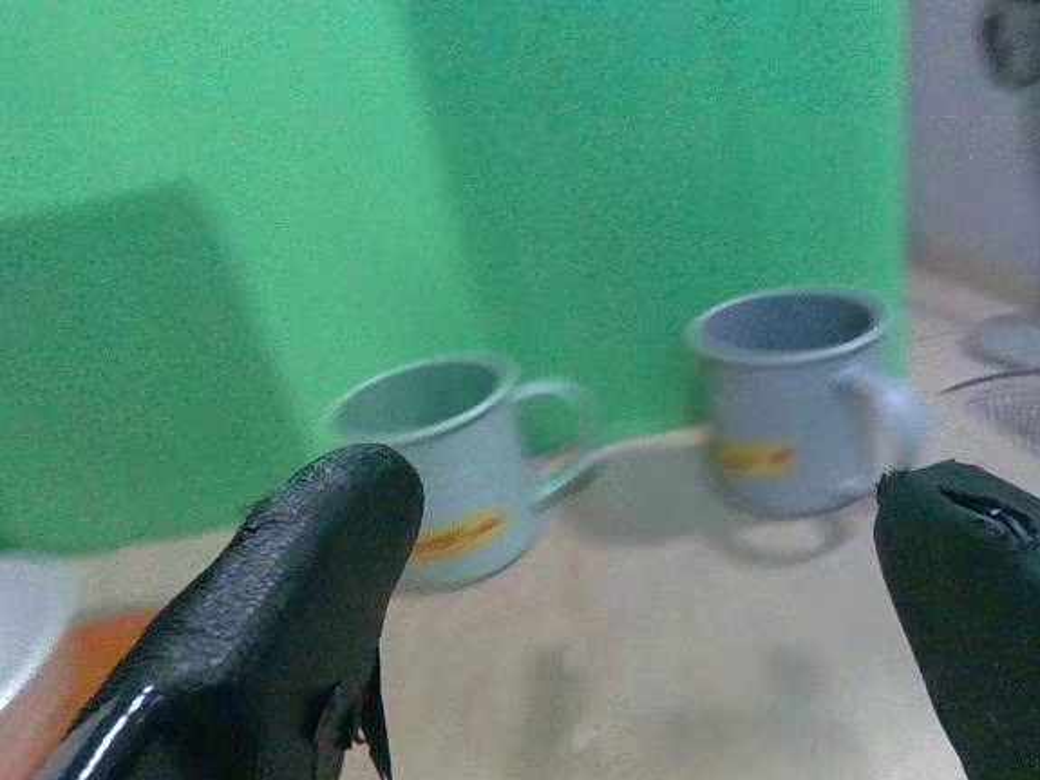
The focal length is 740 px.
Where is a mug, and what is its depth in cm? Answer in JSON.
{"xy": [802, 393], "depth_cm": 30.1}
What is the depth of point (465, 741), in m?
0.26
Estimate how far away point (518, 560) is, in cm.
34.1
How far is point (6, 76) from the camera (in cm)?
31.5
